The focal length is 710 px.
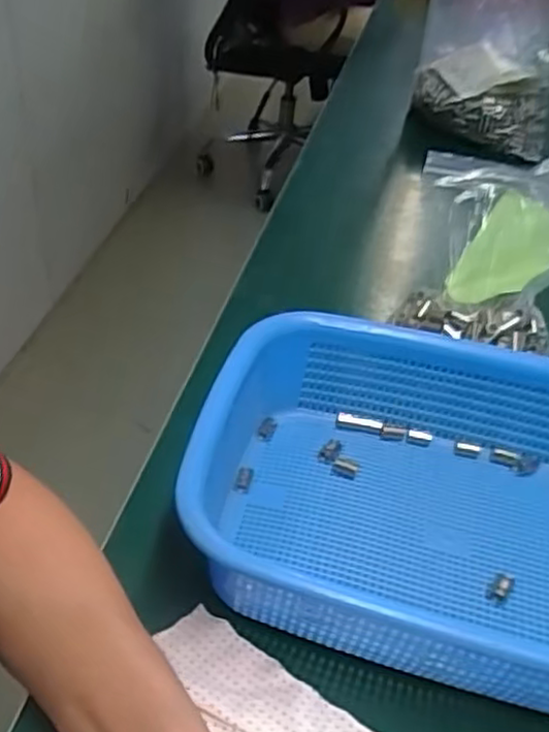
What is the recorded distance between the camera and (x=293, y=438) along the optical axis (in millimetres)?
469

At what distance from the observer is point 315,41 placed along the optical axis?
226.5 cm

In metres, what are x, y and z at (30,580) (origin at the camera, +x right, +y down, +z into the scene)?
(-0.113, 0.100, 0.310)

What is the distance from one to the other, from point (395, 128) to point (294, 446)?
1.937 feet

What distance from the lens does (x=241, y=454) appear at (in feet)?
1.47

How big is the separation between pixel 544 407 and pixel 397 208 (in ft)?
1.13

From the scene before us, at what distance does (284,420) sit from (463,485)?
122 mm

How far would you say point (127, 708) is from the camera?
0.26 meters

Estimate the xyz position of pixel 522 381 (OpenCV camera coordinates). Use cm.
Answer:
(14.9, 1.2, 45.5)

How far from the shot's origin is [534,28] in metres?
0.85

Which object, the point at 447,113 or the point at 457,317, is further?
the point at 447,113

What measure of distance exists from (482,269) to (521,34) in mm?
413

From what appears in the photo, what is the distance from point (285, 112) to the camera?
2615 mm

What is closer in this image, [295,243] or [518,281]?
[518,281]

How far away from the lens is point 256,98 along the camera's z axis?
2.48 m

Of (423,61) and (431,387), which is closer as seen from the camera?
(431,387)

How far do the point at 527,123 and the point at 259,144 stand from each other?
202.6 centimetres

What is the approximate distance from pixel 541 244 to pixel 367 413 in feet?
0.69

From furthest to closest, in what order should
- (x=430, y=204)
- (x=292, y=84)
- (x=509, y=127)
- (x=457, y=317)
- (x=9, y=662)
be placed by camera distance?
(x=292, y=84) > (x=509, y=127) > (x=430, y=204) > (x=457, y=317) > (x=9, y=662)

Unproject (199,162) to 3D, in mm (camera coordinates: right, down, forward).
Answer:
(-295, -765, 2761)

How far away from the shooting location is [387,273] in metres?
0.67

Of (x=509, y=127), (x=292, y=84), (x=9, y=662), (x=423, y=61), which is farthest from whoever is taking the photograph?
(x=292, y=84)

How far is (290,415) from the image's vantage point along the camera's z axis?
483mm
